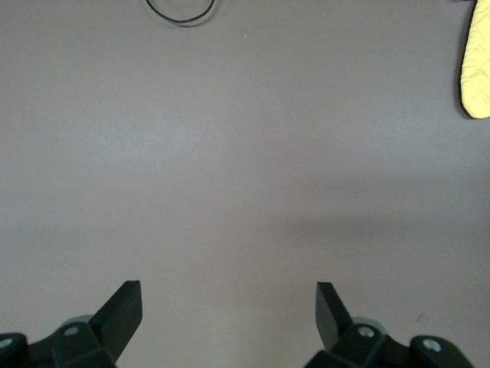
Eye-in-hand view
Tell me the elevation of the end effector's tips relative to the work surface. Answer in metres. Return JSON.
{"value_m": 0.448}
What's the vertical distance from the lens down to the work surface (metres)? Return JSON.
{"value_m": 0.605}
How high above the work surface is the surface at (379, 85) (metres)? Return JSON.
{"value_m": 0.000}
